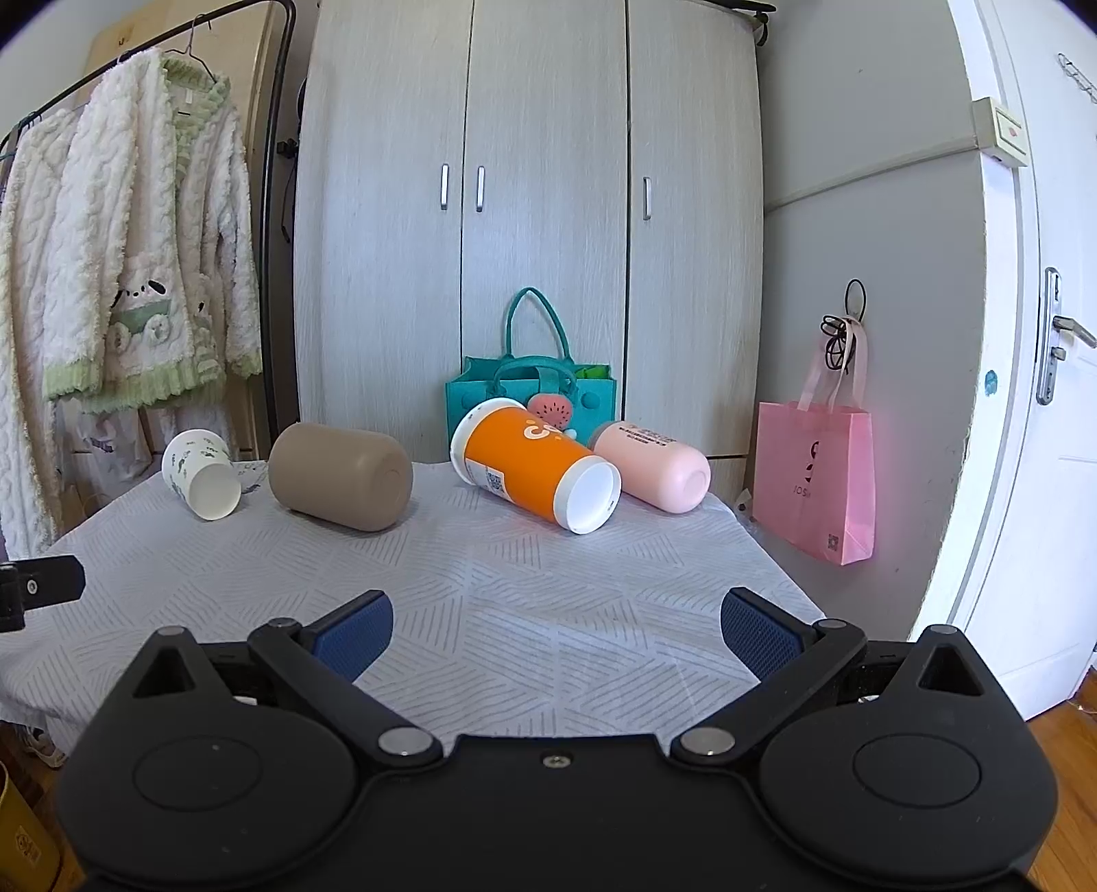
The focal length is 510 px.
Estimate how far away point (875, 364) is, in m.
0.76
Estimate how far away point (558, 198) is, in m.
0.95
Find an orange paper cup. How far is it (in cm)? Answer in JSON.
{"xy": [504, 450], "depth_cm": 41.1}
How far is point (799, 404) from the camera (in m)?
0.91
